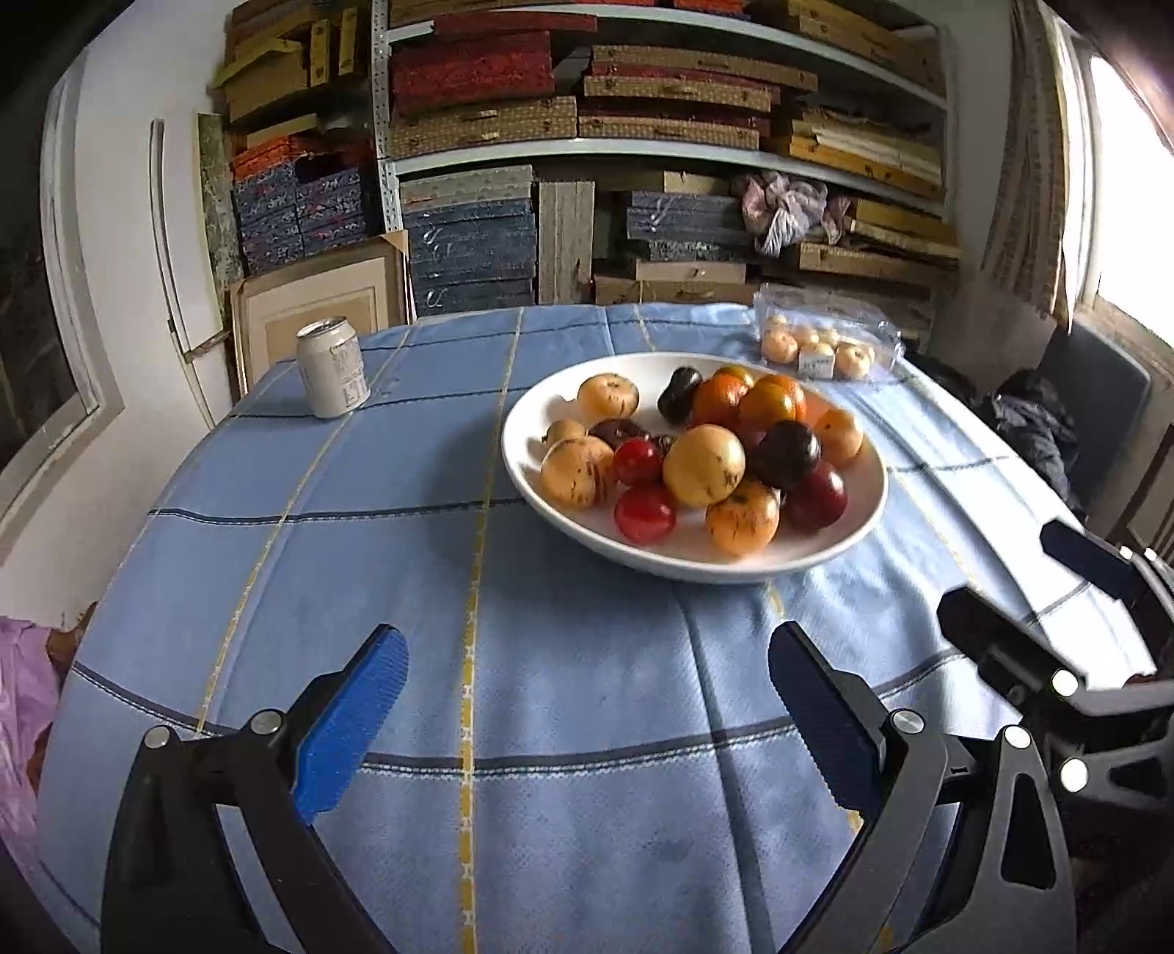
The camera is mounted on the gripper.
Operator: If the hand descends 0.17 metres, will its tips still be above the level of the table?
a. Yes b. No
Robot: b. No
